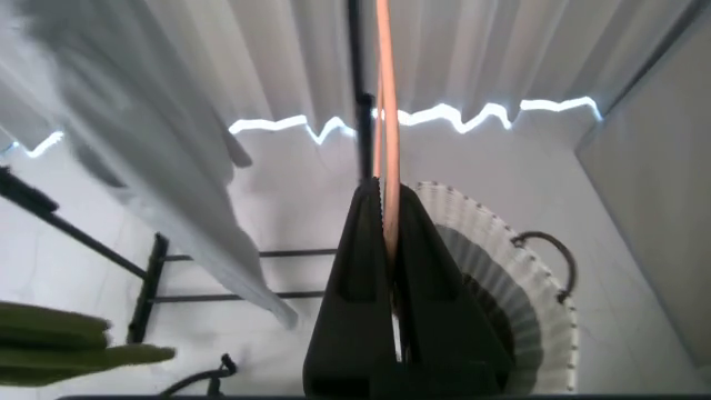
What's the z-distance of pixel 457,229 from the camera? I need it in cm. 88.8 centimetres
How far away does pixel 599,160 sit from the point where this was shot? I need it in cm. 126.1 centimetres
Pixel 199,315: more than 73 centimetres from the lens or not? yes
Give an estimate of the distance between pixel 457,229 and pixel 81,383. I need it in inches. 45.4 inches
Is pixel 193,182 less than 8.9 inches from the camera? no
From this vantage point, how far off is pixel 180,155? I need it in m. 0.513 metres
